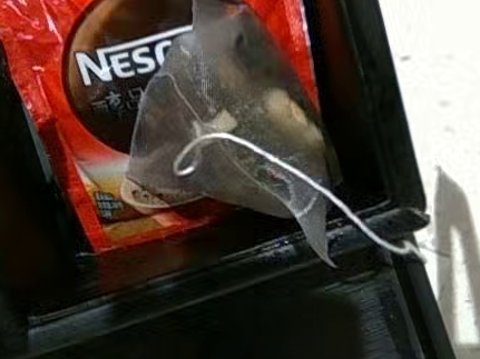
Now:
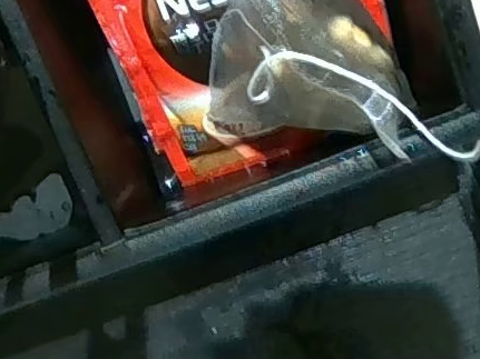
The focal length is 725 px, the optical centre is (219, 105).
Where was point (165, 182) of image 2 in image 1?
[75, 251]
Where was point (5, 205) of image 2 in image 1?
out of view
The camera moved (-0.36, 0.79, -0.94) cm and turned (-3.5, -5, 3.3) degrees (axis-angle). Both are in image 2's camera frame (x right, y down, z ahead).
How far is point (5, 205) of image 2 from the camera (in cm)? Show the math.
In image 1: out of view, so can't triangulate
Depth by eye ≈ 20.3 cm
